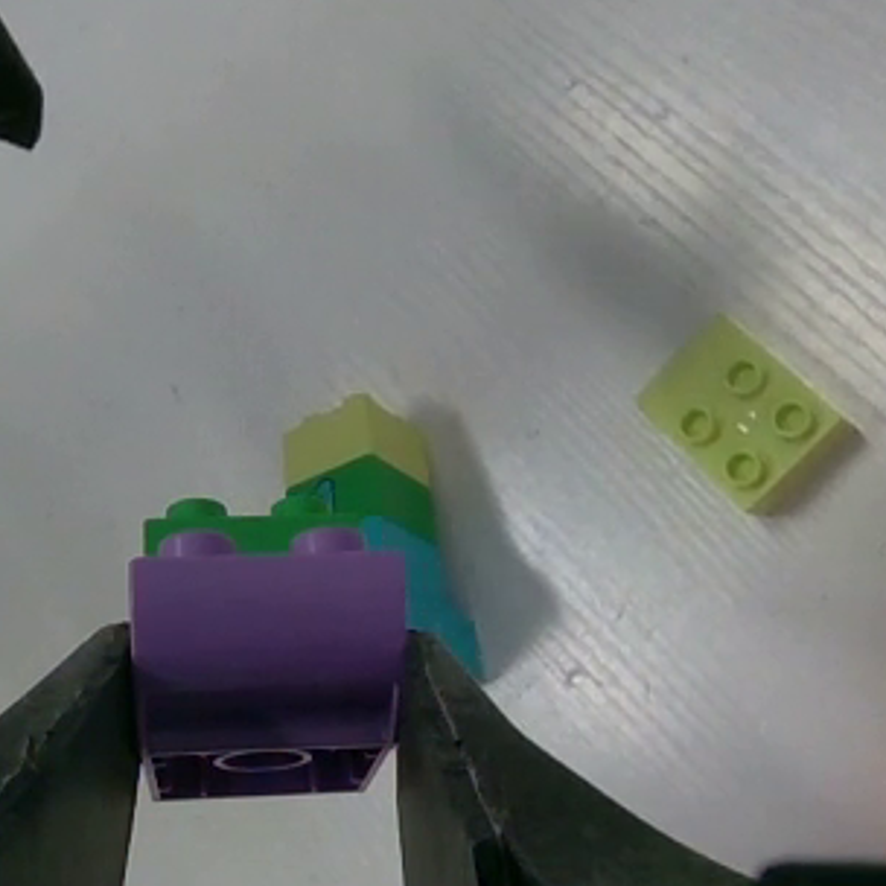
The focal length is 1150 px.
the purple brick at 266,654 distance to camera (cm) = 13.3
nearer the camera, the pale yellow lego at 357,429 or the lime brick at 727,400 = lime brick
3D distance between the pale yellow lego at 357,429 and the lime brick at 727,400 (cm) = 10.0
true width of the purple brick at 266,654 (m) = 0.031
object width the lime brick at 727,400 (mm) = 30
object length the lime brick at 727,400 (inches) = 1.7
